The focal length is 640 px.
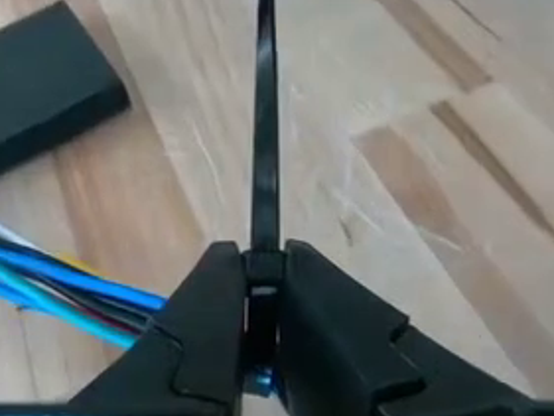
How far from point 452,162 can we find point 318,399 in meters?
0.090

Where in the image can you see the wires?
(68, 290)

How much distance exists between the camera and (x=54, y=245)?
0.149 metres

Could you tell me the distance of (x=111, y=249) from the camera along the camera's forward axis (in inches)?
5.77

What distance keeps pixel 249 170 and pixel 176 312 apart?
85 mm

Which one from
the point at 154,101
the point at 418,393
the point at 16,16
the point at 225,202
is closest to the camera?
the point at 418,393

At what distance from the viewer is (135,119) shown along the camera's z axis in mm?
171

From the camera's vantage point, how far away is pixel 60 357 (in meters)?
0.130

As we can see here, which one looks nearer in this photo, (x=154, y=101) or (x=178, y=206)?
(x=178, y=206)

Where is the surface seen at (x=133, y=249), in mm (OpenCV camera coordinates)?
(-33, 9, 146)

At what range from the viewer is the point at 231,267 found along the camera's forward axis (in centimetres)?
9.2

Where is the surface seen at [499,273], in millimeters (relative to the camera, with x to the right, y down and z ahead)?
(44, 13, 136)

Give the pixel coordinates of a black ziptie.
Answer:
(261,95)

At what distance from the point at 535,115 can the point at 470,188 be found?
0.028 meters

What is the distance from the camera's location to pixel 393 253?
0.140 metres

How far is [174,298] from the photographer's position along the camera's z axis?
0.263 ft

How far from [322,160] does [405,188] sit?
2.1cm

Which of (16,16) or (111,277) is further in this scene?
(16,16)

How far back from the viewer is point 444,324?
0.130 meters
